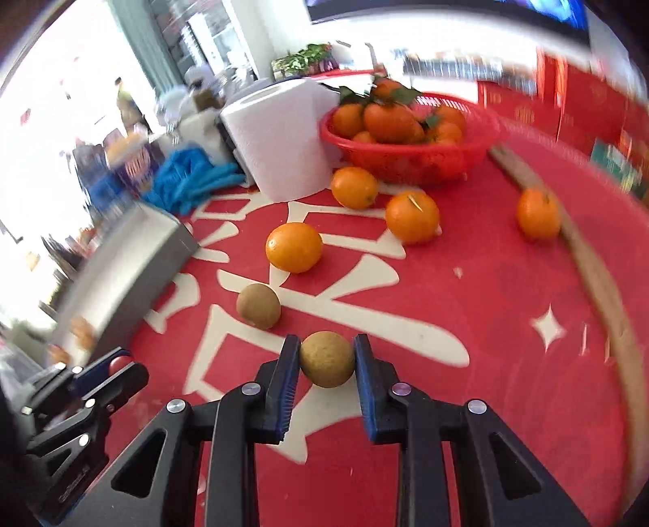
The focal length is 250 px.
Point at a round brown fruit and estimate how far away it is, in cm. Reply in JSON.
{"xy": [327, 361], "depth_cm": 10.2}
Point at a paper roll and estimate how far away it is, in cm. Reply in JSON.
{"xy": [280, 138], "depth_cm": 17.4}
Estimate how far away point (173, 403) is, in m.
0.064
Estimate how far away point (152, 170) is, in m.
0.292
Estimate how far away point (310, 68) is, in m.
1.342
